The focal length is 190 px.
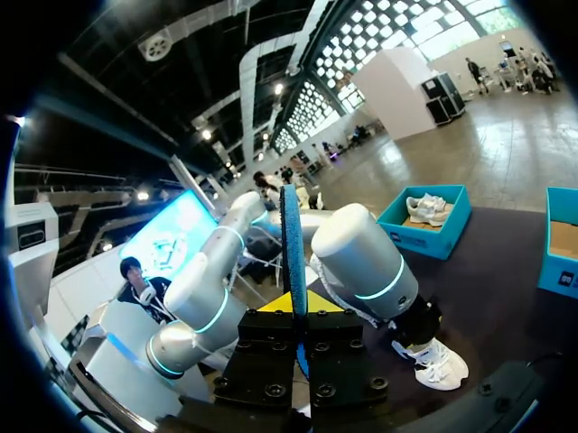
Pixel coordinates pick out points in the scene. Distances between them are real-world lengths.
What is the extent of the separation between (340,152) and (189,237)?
7038mm

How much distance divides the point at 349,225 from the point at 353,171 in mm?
5731

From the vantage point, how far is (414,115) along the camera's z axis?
4267 mm

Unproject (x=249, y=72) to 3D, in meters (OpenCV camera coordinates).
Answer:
(-1.595, -4.576, 4.342)

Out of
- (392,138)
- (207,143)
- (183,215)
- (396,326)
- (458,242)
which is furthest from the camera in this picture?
(207,143)

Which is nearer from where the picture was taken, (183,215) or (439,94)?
(183,215)

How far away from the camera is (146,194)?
5.090 m

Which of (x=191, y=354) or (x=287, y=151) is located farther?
(x=287, y=151)

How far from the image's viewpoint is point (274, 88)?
6062mm

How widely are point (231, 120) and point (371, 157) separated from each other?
5342 millimetres

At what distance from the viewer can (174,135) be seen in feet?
15.777

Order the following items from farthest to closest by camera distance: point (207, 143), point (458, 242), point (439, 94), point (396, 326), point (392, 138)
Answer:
point (207, 143) > point (392, 138) > point (439, 94) > point (458, 242) > point (396, 326)

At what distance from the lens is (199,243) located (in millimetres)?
1665

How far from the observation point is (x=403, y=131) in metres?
4.925

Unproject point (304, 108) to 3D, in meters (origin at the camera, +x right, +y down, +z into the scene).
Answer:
(0.130, -4.920, 7.234)

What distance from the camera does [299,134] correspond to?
757.2 cm

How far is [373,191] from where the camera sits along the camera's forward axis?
364.1cm

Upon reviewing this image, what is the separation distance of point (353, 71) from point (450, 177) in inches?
218.79

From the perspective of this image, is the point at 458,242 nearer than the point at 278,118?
Yes

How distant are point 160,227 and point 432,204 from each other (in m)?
2.078

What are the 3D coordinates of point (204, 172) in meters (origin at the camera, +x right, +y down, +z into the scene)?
(-3.989, -2.015, 6.909)

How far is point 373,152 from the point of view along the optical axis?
5.910 m

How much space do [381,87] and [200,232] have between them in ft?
19.712
